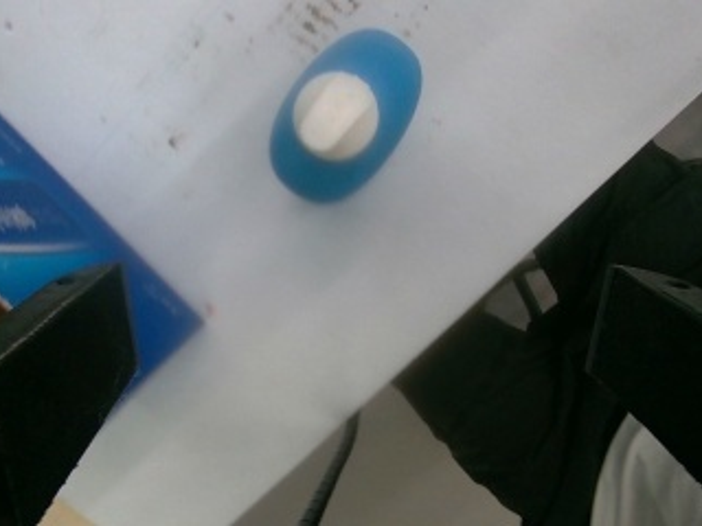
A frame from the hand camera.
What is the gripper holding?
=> Nothing, it's empty
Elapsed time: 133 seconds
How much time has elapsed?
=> 133 seconds
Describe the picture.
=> Seen from above, a blue object with a white top stands on a white, slightly marked table near a blue printed item, with black gripper fingers at the sides and dark clothing beyond the table edge.
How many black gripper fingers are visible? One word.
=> Two
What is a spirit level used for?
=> It's used to check whether a surface is level or upright.
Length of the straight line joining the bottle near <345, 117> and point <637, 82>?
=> 0.294m.
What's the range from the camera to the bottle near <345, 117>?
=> 0.174m.
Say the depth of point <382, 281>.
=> 0.379m.
